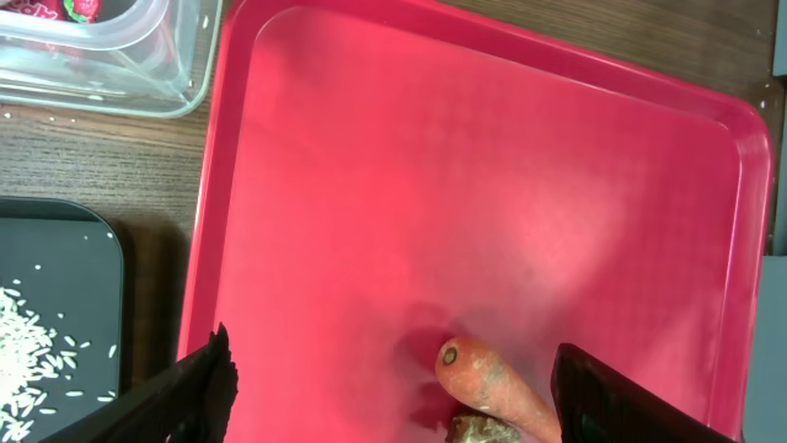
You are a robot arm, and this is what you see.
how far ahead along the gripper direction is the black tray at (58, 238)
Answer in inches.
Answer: 3.8
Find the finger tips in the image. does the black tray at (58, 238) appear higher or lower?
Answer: higher
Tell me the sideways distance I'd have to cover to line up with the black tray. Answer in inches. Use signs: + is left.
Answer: 6.4
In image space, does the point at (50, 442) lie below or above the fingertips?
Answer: below
